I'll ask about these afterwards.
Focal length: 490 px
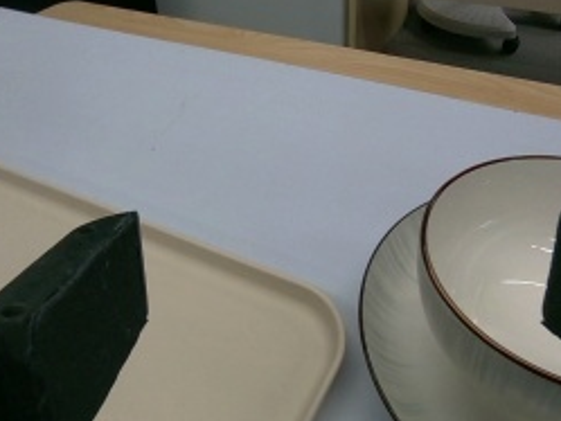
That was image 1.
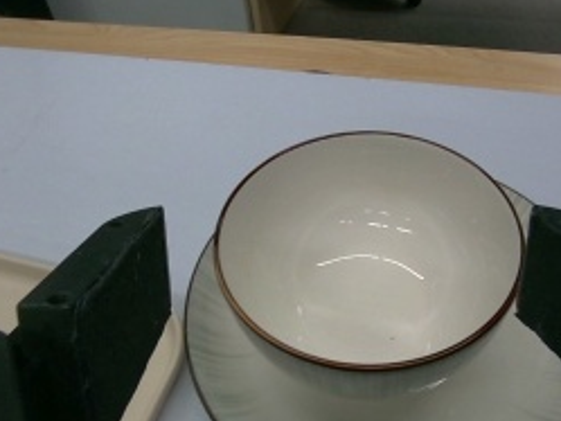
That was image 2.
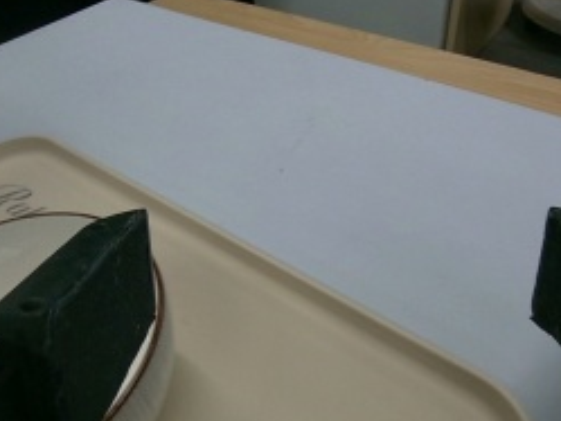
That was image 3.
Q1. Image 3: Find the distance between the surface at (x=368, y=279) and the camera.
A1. 25.1 centimetres or so.

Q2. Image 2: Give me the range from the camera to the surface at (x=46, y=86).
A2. The depth is 43.0 centimetres.

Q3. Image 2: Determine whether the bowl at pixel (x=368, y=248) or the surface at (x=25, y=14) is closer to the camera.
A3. Closer: the bowl at pixel (x=368, y=248)

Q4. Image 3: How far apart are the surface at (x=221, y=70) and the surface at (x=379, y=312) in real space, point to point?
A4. Roughly 28.0 centimetres.

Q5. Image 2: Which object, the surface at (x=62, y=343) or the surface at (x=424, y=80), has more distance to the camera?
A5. The surface at (x=424, y=80), it's more distant.

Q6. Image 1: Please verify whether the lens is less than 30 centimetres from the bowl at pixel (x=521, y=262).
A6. yes

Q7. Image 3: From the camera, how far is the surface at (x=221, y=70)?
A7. The surface at (x=221, y=70) sits about 43.3 centimetres away.

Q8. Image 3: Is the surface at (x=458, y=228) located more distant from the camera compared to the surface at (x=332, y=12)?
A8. no

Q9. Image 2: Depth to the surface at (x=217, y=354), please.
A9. I'd say 20.8 centimetres.

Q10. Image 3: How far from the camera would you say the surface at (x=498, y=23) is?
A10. It's 168.9 centimetres away.

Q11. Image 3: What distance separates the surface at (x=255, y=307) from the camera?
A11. 24.2 centimetres or so.

